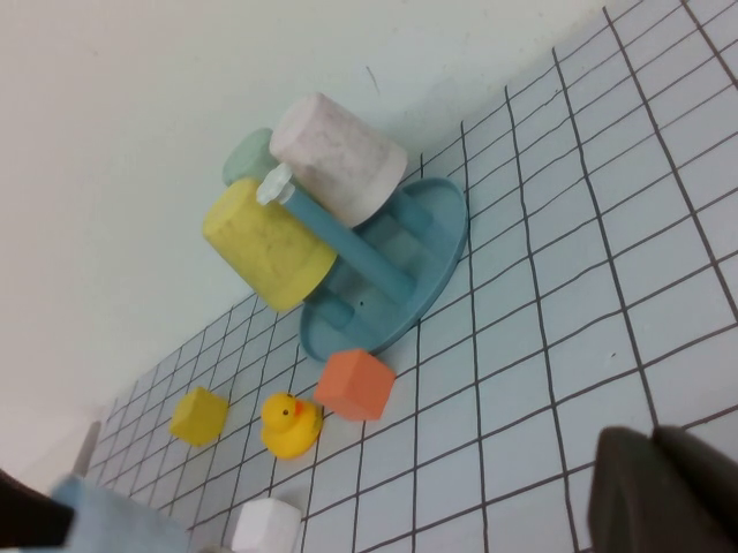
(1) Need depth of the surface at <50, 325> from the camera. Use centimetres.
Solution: 74.2 centimetres
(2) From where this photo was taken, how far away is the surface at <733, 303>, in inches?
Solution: 11.3 inches
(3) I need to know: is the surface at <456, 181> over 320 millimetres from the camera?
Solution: yes
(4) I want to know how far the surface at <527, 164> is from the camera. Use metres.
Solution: 0.450 metres
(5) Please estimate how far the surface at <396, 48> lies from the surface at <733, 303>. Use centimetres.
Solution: 32.2 centimetres
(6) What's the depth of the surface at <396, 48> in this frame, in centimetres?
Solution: 52.1 centimetres
